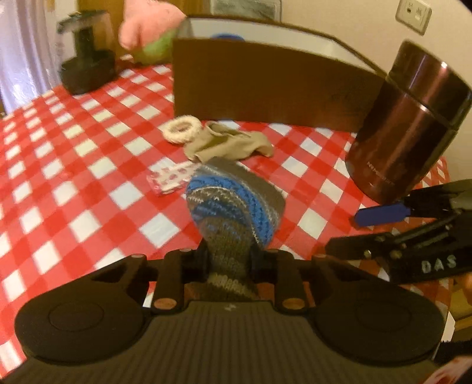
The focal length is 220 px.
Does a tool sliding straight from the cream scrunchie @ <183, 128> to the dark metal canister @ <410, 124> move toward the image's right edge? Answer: yes
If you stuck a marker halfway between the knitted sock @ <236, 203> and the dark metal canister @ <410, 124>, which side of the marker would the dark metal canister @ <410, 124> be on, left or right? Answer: right
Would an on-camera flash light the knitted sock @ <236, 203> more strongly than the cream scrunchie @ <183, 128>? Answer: yes
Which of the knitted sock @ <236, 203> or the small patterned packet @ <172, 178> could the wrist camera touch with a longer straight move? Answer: the small patterned packet
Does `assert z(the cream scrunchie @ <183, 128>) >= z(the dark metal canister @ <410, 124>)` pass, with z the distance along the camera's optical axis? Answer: yes
